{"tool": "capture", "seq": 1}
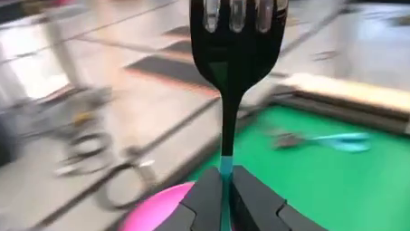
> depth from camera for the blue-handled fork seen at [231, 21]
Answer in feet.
0.3 feet
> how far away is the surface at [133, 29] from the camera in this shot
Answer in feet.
15.0 feet
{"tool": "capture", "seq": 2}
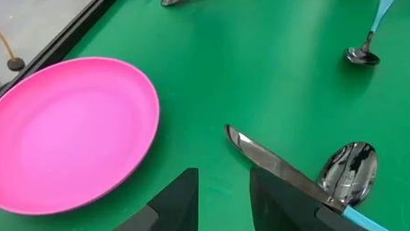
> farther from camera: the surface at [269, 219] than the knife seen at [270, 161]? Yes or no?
no
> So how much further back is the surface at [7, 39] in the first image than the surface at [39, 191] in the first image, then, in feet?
4.0 feet
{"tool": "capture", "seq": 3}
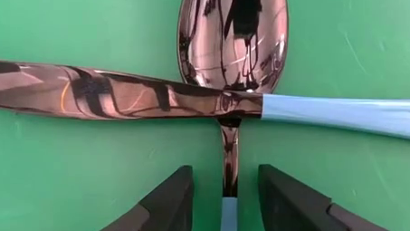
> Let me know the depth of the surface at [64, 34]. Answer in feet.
0.4 feet
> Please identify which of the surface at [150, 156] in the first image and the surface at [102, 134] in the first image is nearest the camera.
the surface at [150, 156] in the first image
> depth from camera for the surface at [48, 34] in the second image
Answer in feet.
6.1 feet
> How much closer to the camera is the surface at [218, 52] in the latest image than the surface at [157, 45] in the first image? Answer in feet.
12.2 feet
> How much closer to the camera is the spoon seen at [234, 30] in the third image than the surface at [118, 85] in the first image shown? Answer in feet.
9.4 feet
